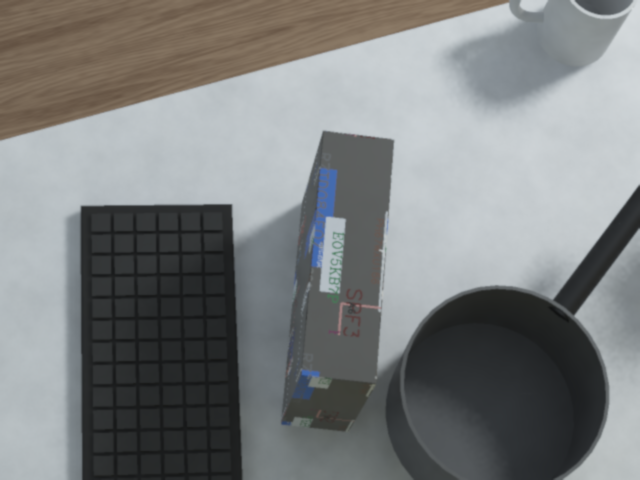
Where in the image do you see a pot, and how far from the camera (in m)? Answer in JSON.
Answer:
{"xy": [506, 378], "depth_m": 1.427}

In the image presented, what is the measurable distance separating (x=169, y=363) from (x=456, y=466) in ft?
0.836

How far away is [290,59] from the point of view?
239.3 centimetres

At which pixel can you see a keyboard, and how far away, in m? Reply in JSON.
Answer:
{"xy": [159, 343], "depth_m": 1.392}

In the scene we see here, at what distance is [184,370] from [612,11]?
51.7 centimetres

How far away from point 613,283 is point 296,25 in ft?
3.428

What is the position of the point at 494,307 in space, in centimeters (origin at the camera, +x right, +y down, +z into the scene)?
(14.6, 5.7, 140.0)

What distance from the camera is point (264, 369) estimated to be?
1.410 m

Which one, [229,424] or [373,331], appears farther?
[229,424]

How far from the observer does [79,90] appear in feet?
7.678

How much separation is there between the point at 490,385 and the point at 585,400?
83mm

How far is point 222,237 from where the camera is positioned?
56.14 inches

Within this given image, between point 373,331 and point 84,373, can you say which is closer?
point 373,331

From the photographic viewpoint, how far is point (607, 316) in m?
1.460

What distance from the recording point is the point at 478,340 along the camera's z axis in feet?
4.709

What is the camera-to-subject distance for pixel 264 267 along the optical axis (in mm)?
1439

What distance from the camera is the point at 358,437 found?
4.591ft

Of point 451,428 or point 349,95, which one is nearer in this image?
point 451,428

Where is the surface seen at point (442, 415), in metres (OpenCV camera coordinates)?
(0.103, 0.148, 1.410)
